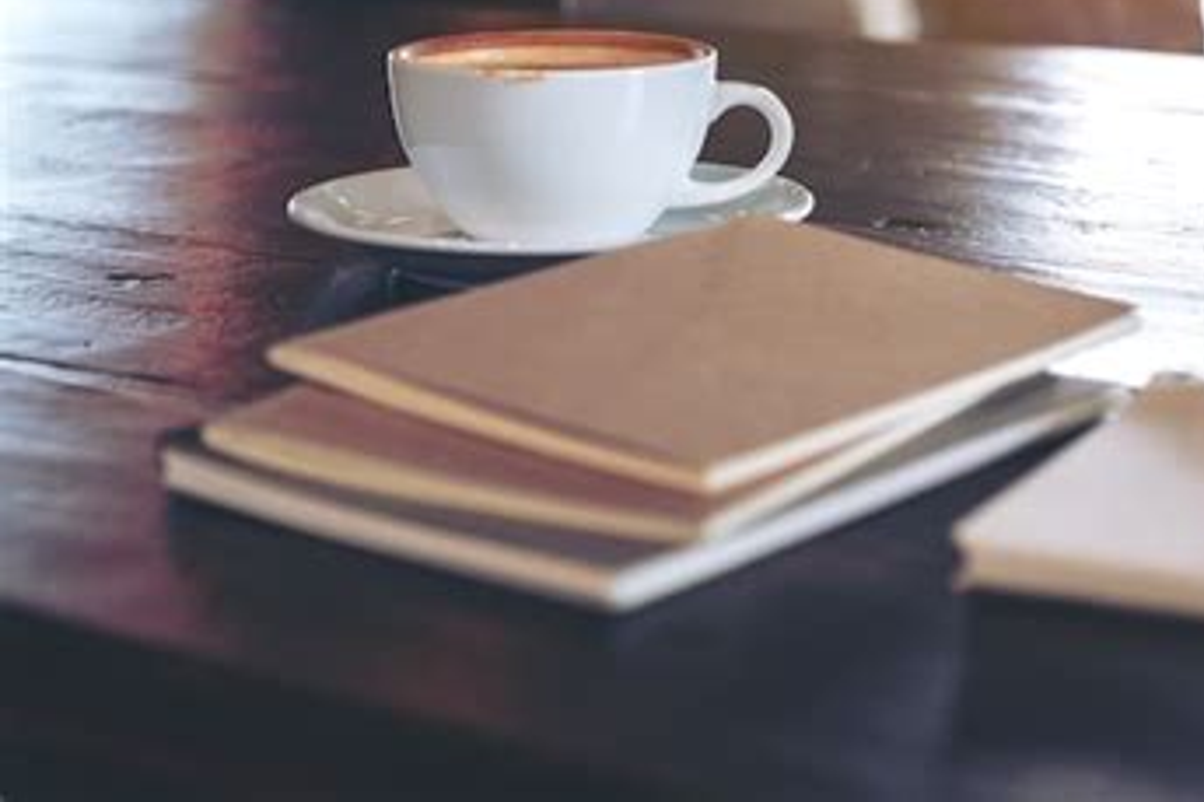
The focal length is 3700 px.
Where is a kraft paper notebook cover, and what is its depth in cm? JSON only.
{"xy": [603, 555], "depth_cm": 86.4}
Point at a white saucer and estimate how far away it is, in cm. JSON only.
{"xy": [463, 253], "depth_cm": 110.4}
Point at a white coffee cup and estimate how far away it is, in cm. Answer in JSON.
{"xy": [568, 131], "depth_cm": 109.8}
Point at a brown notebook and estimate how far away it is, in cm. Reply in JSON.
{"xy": [712, 348], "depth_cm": 95.5}
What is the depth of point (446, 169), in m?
1.110
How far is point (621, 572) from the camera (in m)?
0.854
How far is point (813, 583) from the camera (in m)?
0.878
